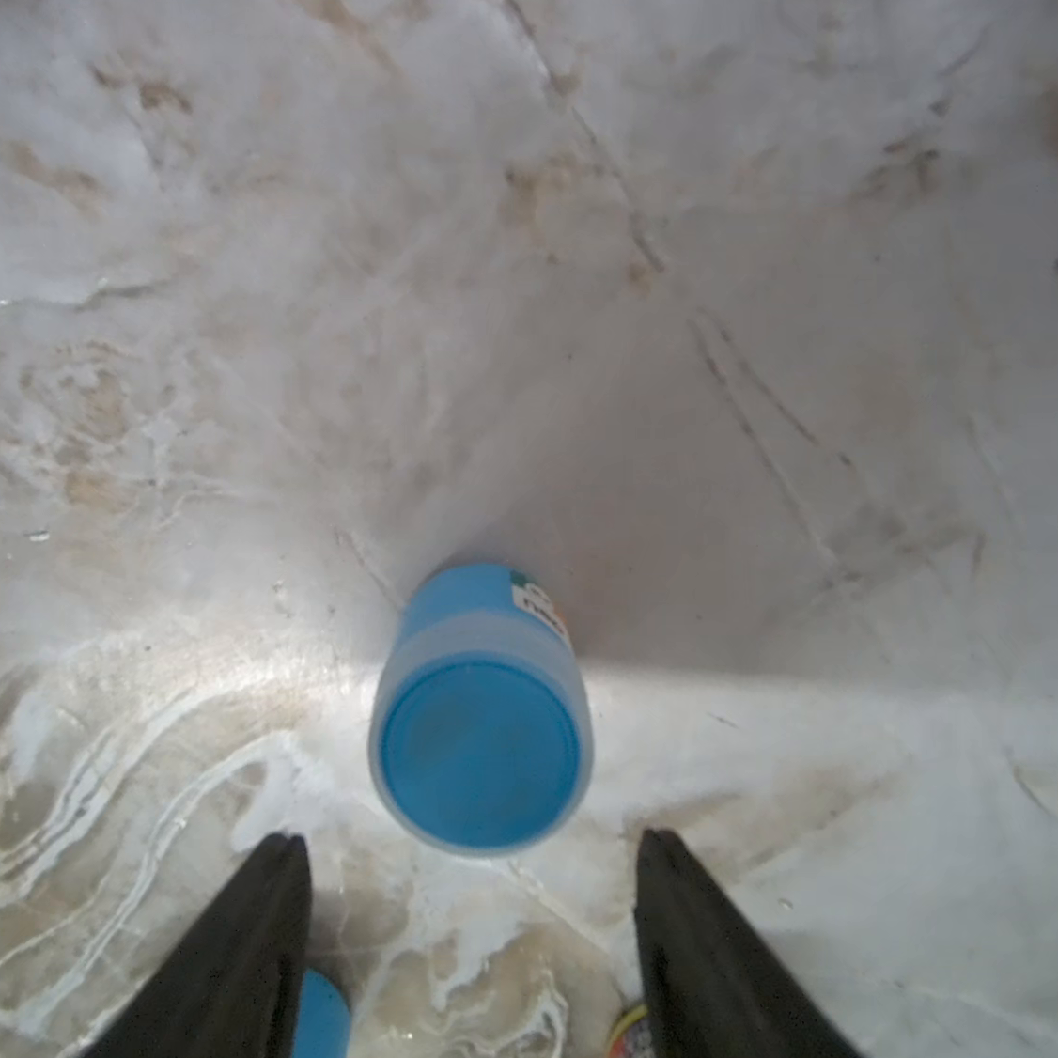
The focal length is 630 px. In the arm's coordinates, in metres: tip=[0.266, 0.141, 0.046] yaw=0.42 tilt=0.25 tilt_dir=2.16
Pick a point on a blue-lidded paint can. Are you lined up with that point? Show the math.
Blue-lidded paint can: at (482, 724)
Going straight down, the gripper lands at: (477, 859)
Offset right in the image ≈ 0.001 m
Offset up in the image ≈ 0.022 m
Image right, in the arm's axes = (cos(yaw), sin(yaw)) = (cos(0.42), sin(0.42)) = (0.913, 0.408)
Image up, in the arm's axes = (-sin(yaw), cos(yaw)) = (-0.408, 0.913)
Move = offset right × image right + offset up × image up = 0.001 × (0.913, 0.408) + 0.022 × (-0.408, 0.913) = (-0.008, 0.020) m
New position = tip + move = (0.266, 0.141) + (-0.008, 0.020) = (0.258, 0.161) m
Distance to move = √((-0.008)² + 0.020²) = 0.022 m
Lined up (within 0.02 m)? 0.022 ≥ 0.02, so no
